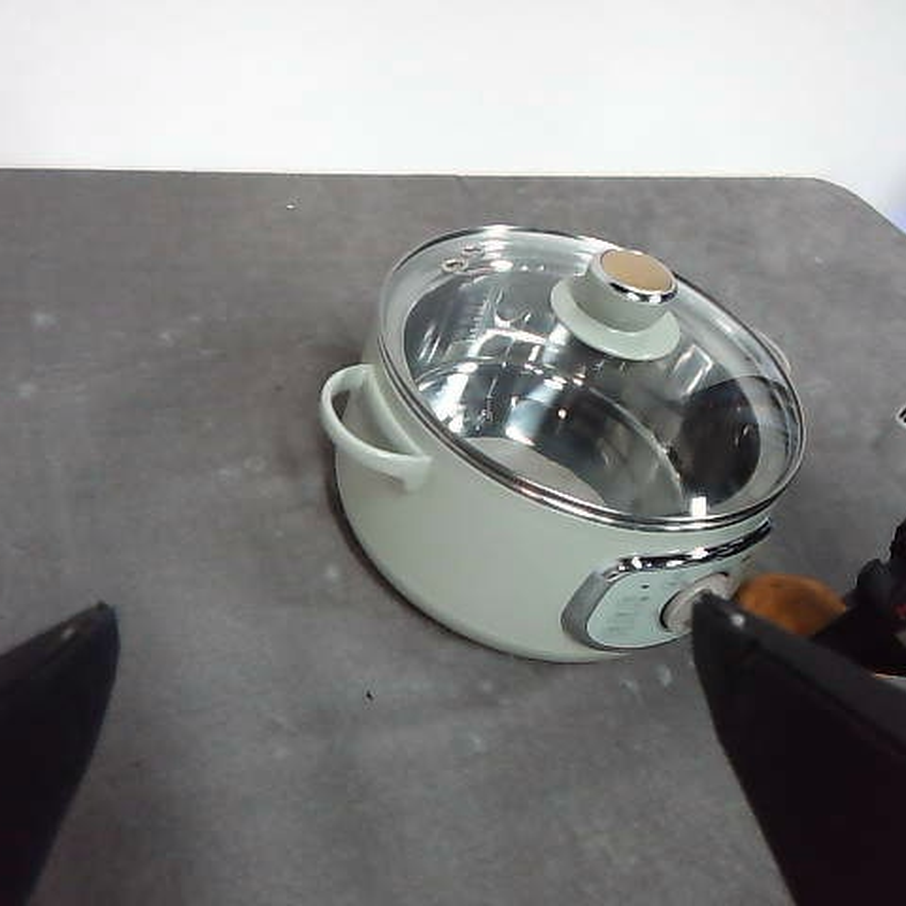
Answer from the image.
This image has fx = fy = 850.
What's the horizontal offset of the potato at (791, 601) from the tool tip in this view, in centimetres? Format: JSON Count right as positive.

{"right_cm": 22.3}

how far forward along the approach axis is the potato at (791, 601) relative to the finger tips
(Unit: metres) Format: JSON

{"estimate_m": 0.323}

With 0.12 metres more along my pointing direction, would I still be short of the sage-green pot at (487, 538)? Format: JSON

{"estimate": true}

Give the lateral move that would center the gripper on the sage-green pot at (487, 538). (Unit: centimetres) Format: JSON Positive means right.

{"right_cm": 3.8}

